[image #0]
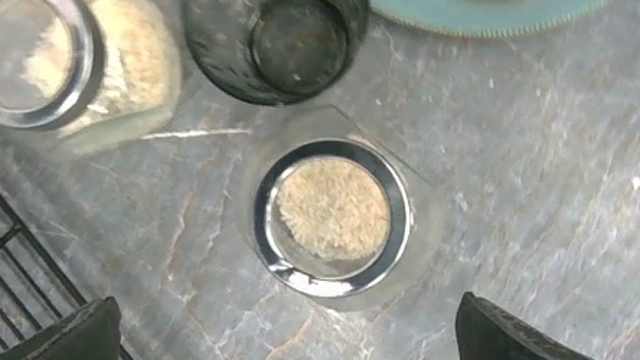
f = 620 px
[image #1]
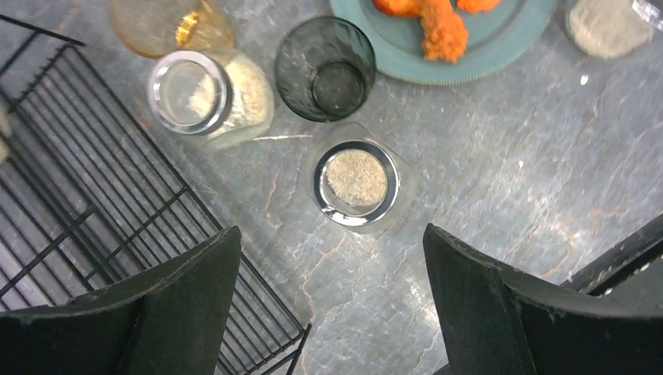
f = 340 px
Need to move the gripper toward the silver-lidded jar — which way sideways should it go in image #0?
left
